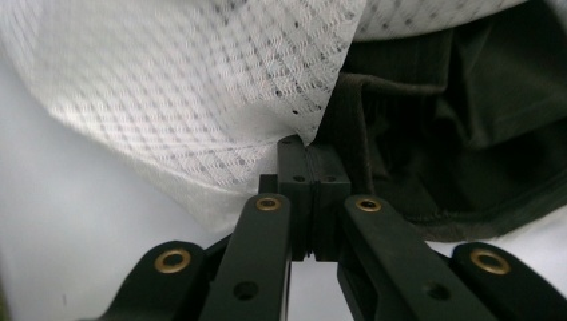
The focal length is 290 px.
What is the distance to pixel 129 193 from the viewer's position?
5.76 inches

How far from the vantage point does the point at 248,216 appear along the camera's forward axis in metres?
0.069

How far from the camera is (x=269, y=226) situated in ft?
0.213

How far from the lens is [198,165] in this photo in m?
0.113

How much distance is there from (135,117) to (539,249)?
0.706 ft

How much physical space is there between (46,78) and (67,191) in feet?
0.179

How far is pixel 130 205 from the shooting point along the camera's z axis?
0.470 ft

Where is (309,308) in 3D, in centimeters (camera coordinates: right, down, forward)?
(1.3, 6.8, 13.2)

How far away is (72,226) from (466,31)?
0.775ft

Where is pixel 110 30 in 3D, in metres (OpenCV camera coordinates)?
(-0.073, -0.055, 0.122)

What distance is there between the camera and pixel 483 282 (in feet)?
0.175

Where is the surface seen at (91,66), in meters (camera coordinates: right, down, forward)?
(-0.082, -0.040, 0.123)

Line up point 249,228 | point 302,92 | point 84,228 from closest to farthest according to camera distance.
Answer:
point 249,228 → point 302,92 → point 84,228

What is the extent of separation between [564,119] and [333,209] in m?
0.169

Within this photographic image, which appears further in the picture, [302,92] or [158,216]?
[158,216]

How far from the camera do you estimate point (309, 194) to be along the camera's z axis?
81mm

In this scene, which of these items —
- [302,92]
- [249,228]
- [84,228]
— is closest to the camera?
[249,228]

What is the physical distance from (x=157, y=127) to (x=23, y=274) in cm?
8.6

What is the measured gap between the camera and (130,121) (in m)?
0.121

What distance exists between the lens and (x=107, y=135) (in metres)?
0.118

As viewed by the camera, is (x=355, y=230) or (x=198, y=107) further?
(x=198, y=107)

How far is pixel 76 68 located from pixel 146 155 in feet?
0.168

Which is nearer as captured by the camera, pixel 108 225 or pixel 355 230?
pixel 355 230
